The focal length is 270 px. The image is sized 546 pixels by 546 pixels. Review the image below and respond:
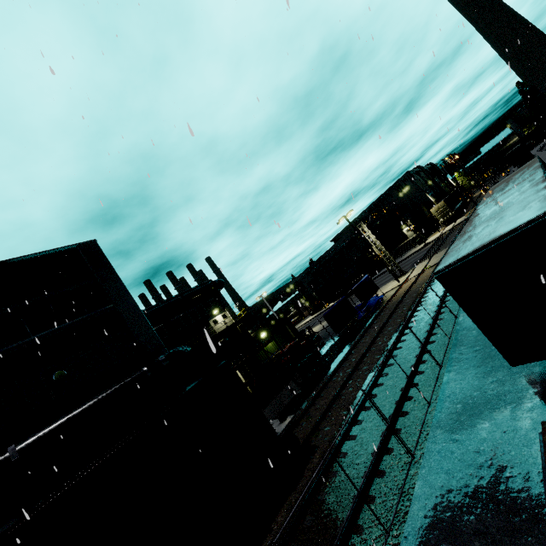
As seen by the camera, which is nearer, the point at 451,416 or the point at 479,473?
the point at 479,473

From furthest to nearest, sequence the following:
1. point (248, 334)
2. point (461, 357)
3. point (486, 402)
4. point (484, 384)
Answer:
1. point (248, 334)
2. point (461, 357)
3. point (484, 384)
4. point (486, 402)

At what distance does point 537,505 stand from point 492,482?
0.87 metres

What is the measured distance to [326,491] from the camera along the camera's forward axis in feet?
27.3

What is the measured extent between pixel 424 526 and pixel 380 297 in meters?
26.5

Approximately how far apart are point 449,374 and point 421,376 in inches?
37.6

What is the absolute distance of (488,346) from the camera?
10.1 m

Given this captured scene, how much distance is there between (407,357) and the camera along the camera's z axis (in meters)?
12.8

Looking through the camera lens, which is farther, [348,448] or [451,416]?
[348,448]

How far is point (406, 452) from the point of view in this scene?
7336 millimetres

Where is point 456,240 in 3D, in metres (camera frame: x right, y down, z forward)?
(6.10, -1.09, 9.06)

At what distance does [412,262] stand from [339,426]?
34949 millimetres

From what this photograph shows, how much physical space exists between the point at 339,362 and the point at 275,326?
11.1m

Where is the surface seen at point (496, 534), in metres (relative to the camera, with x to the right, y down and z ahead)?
(4.08, 4.77, 4.98)

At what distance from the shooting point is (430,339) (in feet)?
41.8

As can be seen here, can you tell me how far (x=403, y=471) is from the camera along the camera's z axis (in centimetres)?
714

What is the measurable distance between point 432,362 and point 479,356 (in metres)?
1.60

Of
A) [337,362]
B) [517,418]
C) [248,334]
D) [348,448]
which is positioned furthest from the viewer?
[248,334]

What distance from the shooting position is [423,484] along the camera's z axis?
256 inches

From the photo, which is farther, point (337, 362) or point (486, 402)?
point (337, 362)

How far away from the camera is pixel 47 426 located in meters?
10.0

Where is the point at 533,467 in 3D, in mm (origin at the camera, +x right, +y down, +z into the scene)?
(5322, 3963, 5574)

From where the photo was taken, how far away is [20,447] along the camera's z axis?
9.32 metres
